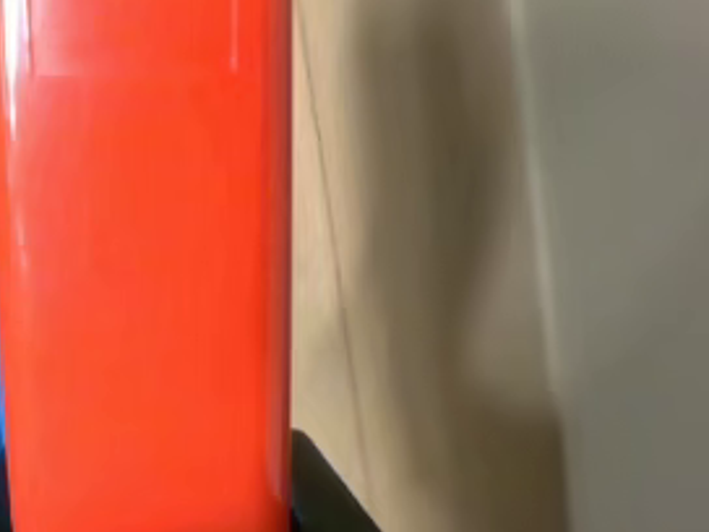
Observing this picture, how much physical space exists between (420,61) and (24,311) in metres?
0.075

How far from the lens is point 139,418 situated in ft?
0.217

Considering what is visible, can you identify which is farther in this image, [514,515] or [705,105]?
[705,105]

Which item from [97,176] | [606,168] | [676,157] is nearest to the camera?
[97,176]

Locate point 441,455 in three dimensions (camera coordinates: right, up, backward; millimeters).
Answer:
(13, -31, -151)

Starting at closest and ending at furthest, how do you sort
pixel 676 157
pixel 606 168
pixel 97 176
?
pixel 97 176, pixel 606 168, pixel 676 157

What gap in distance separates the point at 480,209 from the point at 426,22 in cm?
2.7

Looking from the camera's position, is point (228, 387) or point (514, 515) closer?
point (228, 387)

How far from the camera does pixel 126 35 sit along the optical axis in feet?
0.169

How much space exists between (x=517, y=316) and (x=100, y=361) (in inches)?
2.37

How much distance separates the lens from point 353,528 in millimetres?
75

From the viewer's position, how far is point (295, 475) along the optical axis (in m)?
0.081

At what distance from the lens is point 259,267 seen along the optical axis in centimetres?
5.6

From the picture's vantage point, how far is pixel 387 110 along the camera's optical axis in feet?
0.464

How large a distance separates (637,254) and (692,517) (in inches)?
1.91

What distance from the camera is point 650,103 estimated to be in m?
0.127

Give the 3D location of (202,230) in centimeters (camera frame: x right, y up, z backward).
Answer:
(-1.1, 0.3, -6.2)

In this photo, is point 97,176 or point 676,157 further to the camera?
point 676,157

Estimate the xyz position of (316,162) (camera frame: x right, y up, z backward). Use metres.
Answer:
(-0.009, 0.023, -0.190)

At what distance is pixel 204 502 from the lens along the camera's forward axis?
2.69 inches

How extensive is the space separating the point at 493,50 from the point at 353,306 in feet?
0.332

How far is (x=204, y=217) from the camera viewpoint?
6.1 cm
